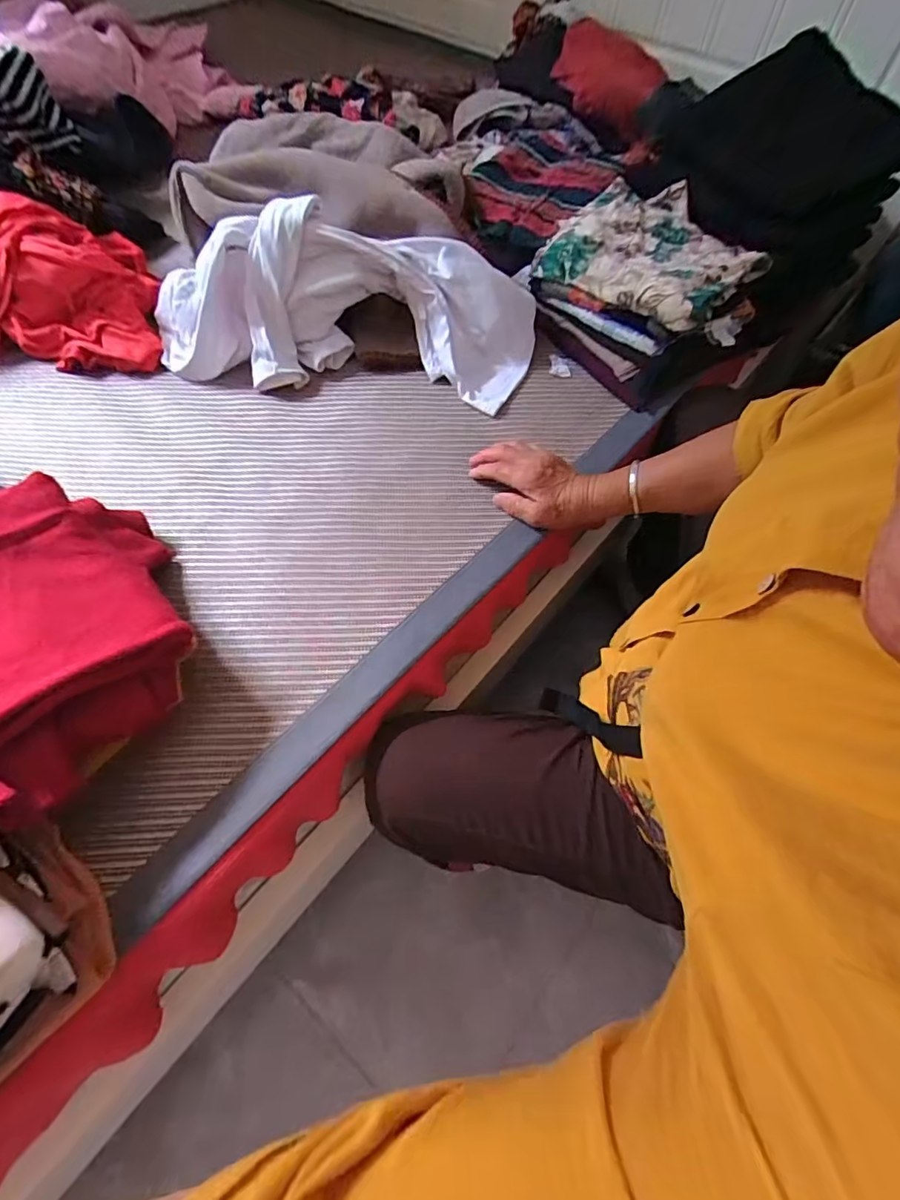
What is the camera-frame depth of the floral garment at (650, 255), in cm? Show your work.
Opposite edges: (581, 208), (711, 319)
Actual span parallel to the image plane ≈ 22.1 cm
Apparent span = √((711 - 581)² + (319 - 208)²) = 171 px
Focal length ≈ 510 px
Distance from the camera = focal length × actual span / apparent span = 510 × 22.1 / 171 = 65.9 cm
